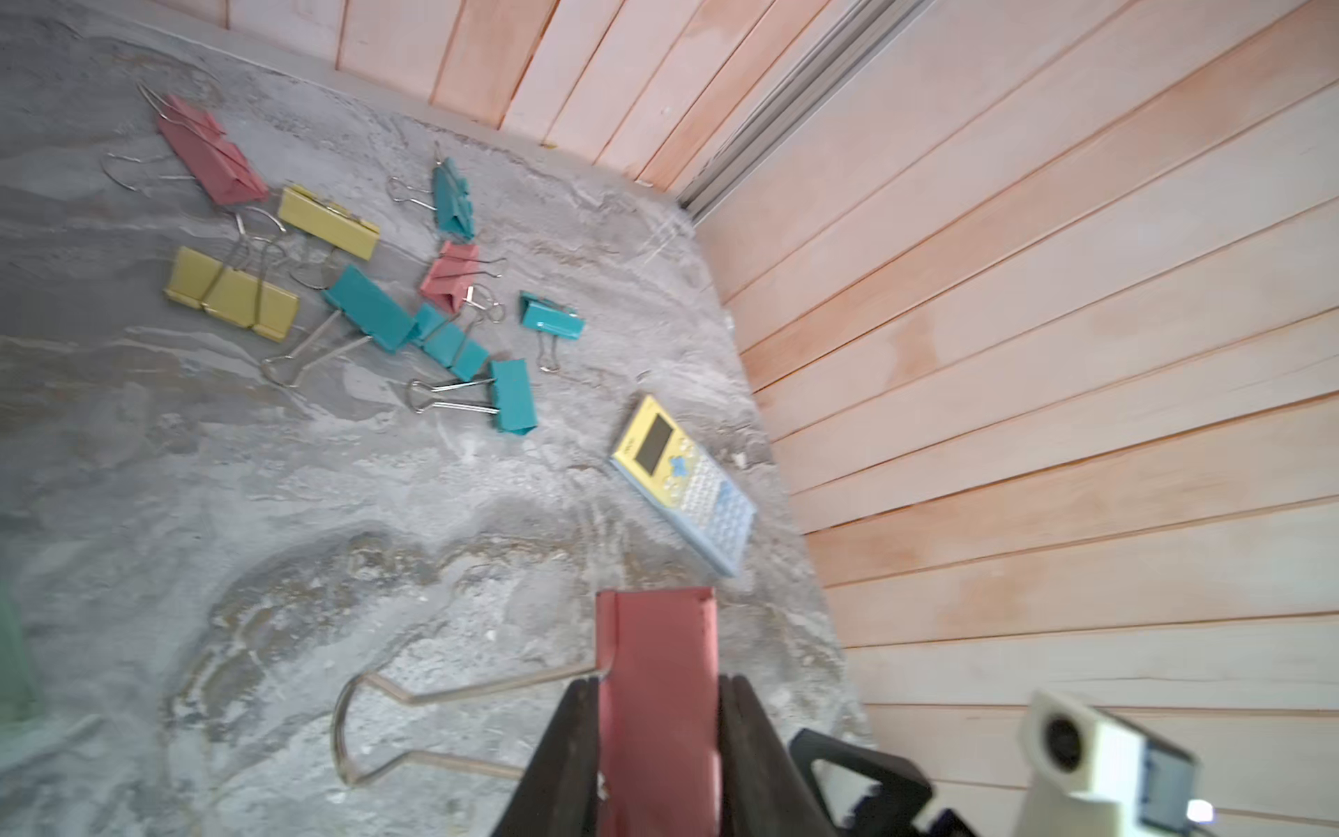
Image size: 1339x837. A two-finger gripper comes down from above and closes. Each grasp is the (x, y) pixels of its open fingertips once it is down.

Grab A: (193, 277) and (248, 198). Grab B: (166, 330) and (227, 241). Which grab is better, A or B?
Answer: B

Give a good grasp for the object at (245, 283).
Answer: [[224, 340], [261, 276]]

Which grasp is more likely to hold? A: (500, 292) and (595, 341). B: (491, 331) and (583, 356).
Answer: A

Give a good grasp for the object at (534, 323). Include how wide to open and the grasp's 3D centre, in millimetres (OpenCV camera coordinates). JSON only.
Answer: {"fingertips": [[501, 295], [593, 339]], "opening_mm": 86, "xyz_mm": [-89, -86, 390]}

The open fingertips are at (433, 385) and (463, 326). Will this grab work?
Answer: Yes

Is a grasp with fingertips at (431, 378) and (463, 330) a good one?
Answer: Yes

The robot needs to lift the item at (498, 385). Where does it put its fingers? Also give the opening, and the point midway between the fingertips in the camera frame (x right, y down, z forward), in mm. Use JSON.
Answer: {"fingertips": [[361, 370], [416, 287]], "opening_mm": 71, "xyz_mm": [-169, -61, 298]}

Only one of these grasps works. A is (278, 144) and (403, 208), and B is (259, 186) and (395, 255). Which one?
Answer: B

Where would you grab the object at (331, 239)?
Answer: [[244, 190], [403, 254]]

